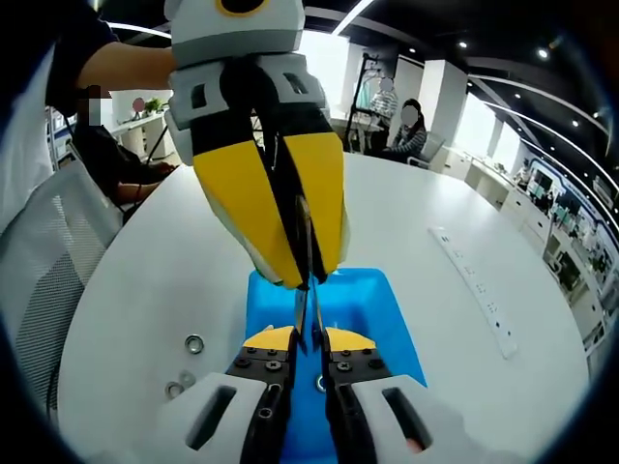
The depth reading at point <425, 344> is 0.175 metres.
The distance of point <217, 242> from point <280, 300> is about 0.131 metres.
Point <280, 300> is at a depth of 0.183 metres.
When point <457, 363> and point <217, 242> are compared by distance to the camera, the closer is point <457, 363>.
